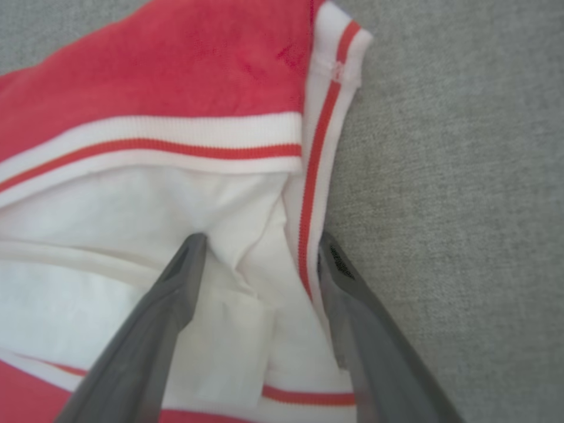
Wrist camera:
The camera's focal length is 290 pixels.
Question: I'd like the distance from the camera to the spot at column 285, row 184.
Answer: 9.5 cm

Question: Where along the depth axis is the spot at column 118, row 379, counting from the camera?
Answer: 5.5 cm

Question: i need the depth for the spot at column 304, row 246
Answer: 9.5 cm

